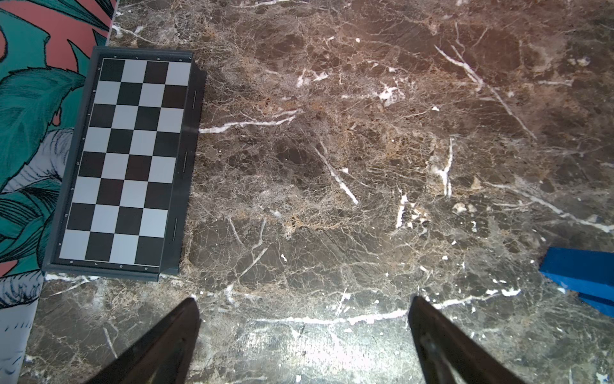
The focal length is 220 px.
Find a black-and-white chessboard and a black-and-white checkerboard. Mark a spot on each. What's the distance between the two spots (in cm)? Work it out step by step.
Black-and-white chessboard: at (122, 204), depth ≈ 23.5 cm
Black-and-white checkerboard: at (116, 223), depth ≈ 23.2 cm
Difference in the image plane ≈ 1.9 cm
Depth difference = 23.5 - 23.2 = 0.3 cm
Distance = √(difference in the image plane² + depth difference²) = √(1.9² + 0.3²) = 1.9 cm
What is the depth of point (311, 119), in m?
0.28
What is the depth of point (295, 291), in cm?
25.2
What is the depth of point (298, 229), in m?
0.26
